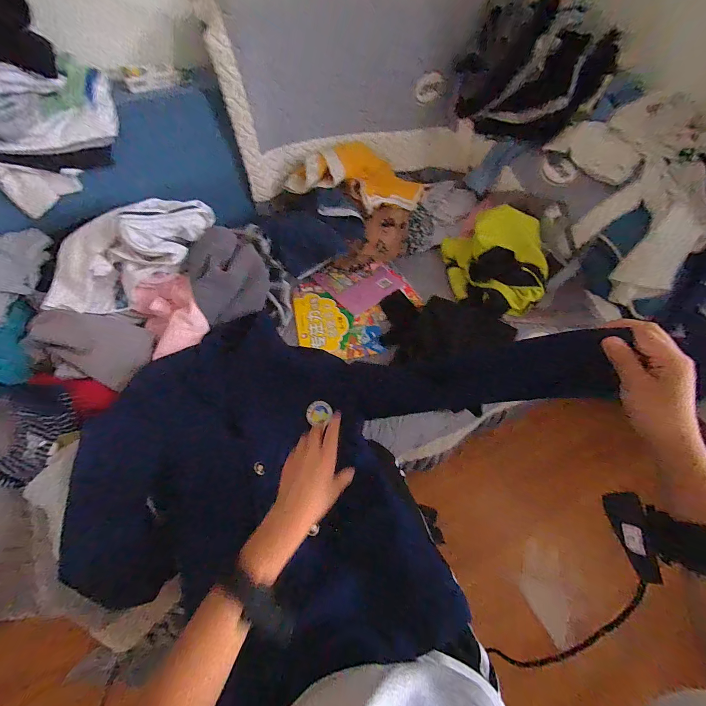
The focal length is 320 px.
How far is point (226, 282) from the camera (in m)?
0.598
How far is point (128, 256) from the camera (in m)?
0.554
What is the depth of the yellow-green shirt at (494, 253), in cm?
76.1
